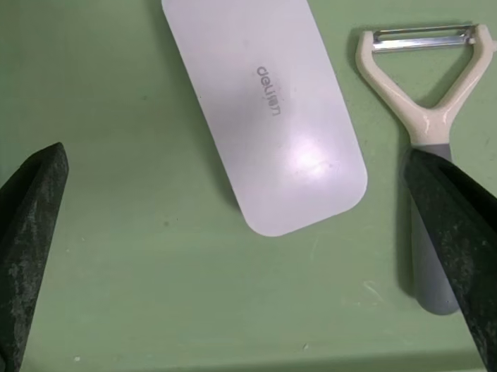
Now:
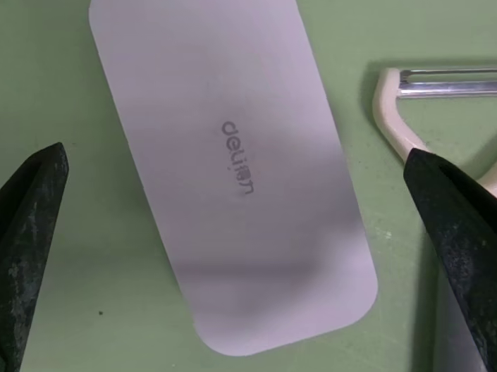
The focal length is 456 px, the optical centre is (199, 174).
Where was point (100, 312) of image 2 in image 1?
[167, 222]
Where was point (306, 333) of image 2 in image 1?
[320, 215]
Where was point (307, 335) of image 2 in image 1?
[321, 216]
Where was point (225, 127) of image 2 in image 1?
[259, 70]
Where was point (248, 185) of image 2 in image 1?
[276, 110]
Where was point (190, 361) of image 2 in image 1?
[235, 255]
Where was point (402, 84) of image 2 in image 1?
[375, 42]
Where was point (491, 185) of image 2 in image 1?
[441, 108]
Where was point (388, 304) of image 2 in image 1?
[377, 202]
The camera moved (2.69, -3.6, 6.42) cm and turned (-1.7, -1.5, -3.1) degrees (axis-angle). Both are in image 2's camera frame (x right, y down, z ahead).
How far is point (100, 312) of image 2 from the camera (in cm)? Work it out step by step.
In image 1: (167, 222)
Lens distortion: small
Without the rotation = (167, 222) rotated by (1.7, 1.5, 3.1) degrees = (177, 207)
Disparity in y = 207 − 312 = -105 px
Pixels from centre = 207 − 174 = 33 px
Depth = (focal length × move down − pixels from centre × move ahead) / disparity = (456 × (-3.6) − 33 × 6.42) / (-105) = (-1641.6 − 211.86) / (-105) = -1853.46 / (-105) = 17.7 cm
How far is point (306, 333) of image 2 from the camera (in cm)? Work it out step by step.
In image 1: (320, 215)
Lens distortion: small
Without the rotation = (320, 215) rotated by (1.7, 1.5, 3.1) degrees = (331, 208)
Disparity in y = 208 − 333 = -125 px
Pixels from centre = 208 − 174 = 34 px
Depth = (focal length × move down − pixels from centre × move ahead) / disparity = (456 × (-3.6) − 34 × 6.42) / (-125) = (-1641.6 − 218.28) / (-125) = -1859.88 / (-125) = 14.9 cm
